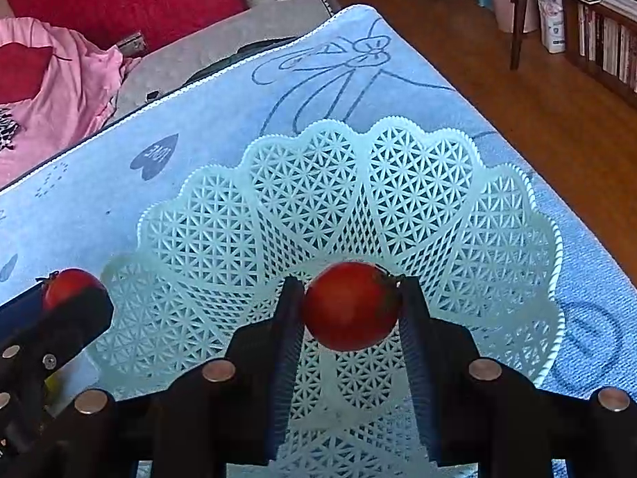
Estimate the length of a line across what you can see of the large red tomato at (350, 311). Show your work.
True size: about 2.5 cm
Endpoints: (350, 262), (350, 350)
Size in the image = 350 - 262 = 88 px
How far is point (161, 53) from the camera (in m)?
2.061
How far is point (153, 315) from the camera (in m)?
0.203
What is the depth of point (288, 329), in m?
0.097
